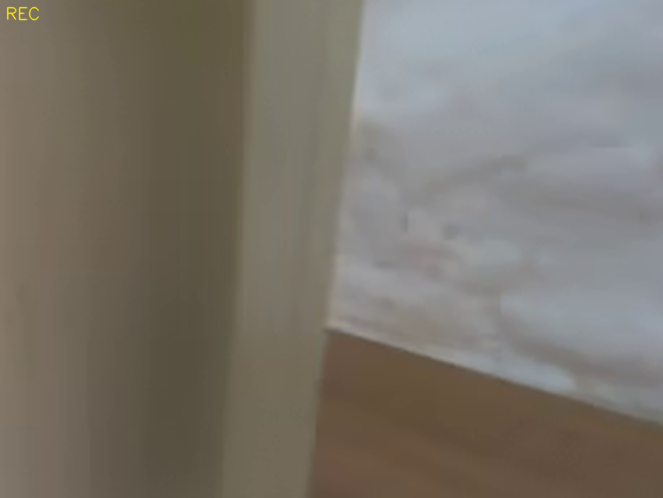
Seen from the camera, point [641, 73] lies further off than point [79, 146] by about 0.45 metres.
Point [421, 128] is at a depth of 0.58 metres.
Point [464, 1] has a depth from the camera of 0.55 metres.
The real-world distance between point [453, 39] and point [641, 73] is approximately 0.10 metres.
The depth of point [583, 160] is 0.53 metres.
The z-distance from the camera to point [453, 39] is 0.55 metres.
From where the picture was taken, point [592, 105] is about 0.52 metres away.
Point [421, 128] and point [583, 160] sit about 0.09 metres from each other.
